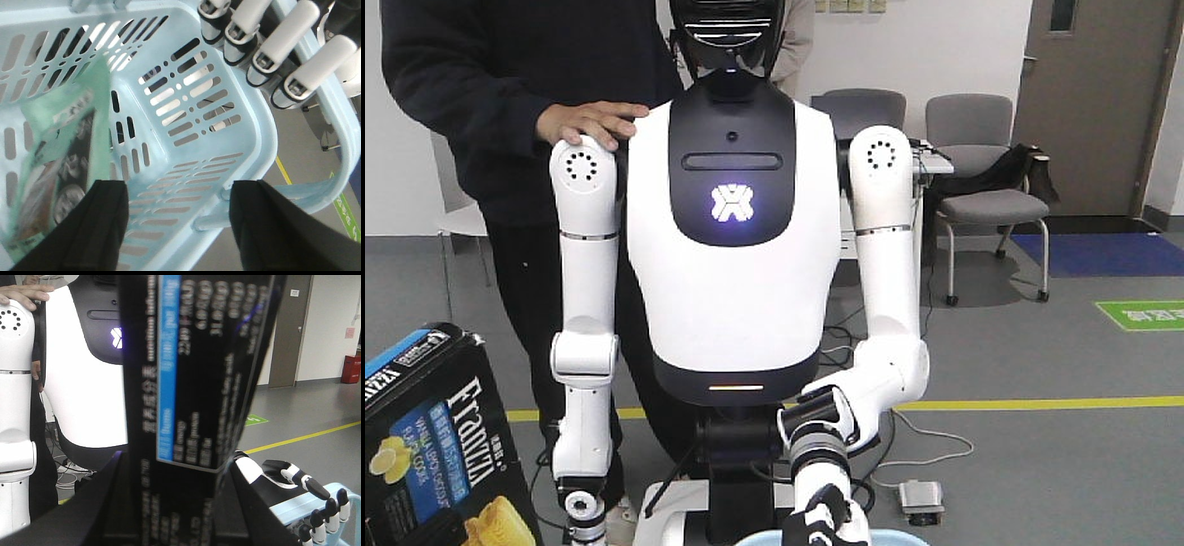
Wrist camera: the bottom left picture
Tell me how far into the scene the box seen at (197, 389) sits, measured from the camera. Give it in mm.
63 mm.
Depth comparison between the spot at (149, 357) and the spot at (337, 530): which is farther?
The spot at (337, 530).
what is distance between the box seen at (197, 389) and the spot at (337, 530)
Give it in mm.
479 mm.
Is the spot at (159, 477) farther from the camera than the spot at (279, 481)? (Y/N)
N.
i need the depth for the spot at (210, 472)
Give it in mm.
65 mm.
